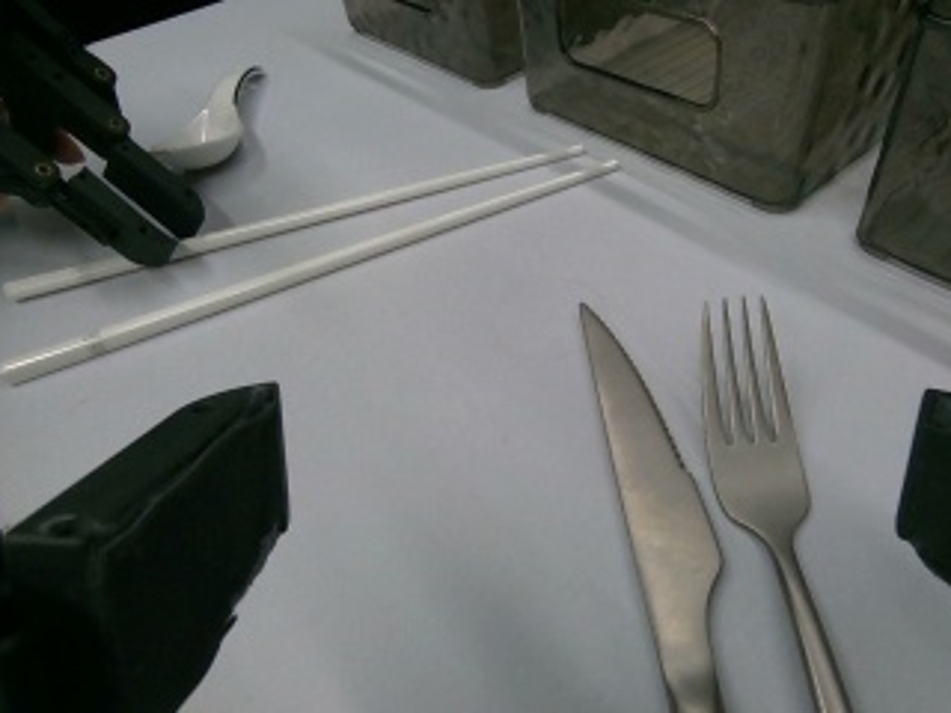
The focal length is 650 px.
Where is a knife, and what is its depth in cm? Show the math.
Position in the image: (667, 521)
Opposite edges: (624, 515), (699, 497)
Size in pixels = √((699 - 624)² + (515 - 497)²) = 77 px
Actual size ≈ 2.0 cm
Distance = focal length × actual size / size in pixels = 650 × 2.0 / 77 = 16.9 cm
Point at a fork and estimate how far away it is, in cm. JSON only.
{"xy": [750, 438], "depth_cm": 17.7}
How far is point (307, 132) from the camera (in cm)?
33.7
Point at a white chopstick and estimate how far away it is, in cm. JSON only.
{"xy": [46, 283], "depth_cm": 27.4}
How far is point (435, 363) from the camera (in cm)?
21.3
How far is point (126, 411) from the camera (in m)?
0.22
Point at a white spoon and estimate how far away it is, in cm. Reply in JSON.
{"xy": [203, 141], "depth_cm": 32.0}
